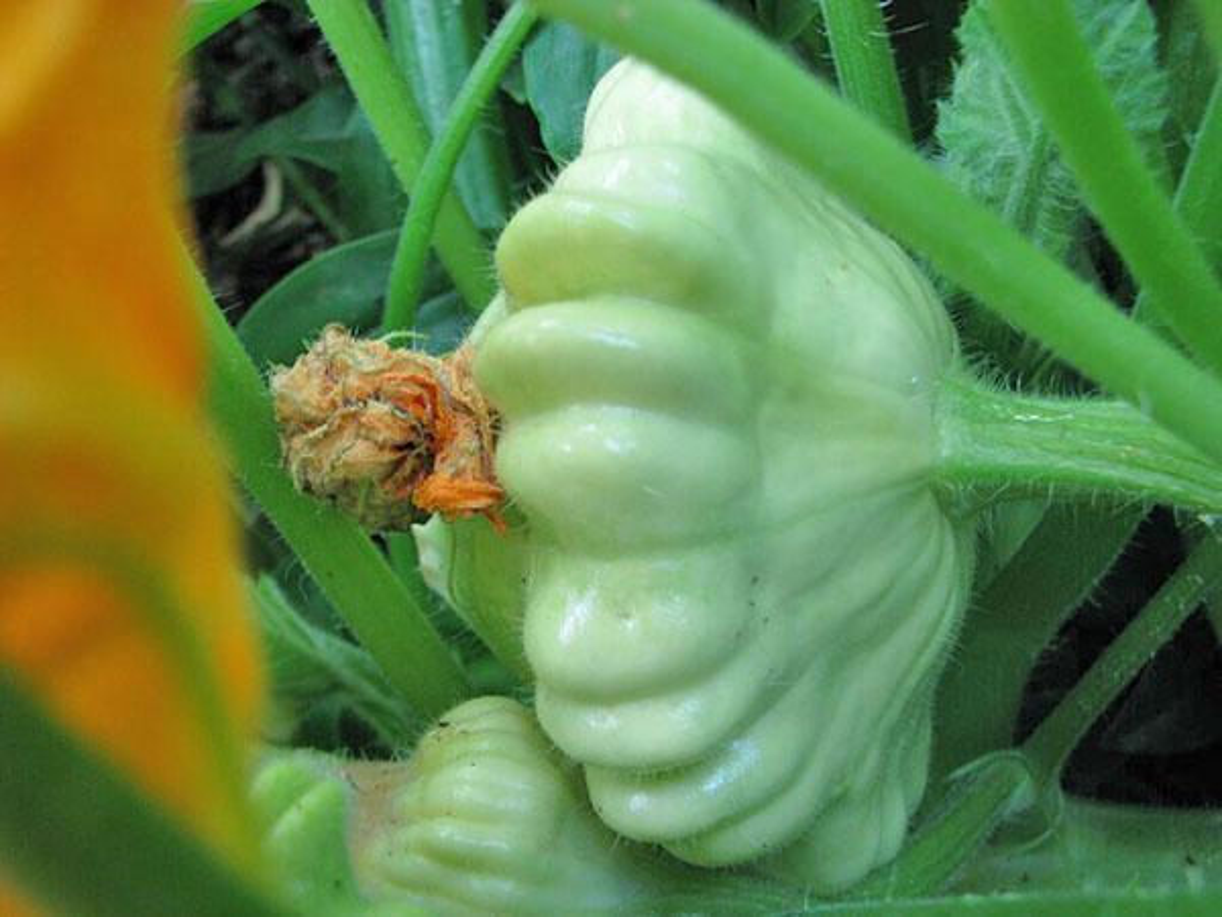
Lengthwise, the shriveled flower remnant comes in at around 1.3 inches.
The shriveled flower remnant has a width of 0.8 inches.
The longest measurement of the pale green squash at pixel (726, 492) is around 3.9 inches.
Seen from the camera, the green stem at pixel (324, 534) lies at a depth of 14.7 inches.
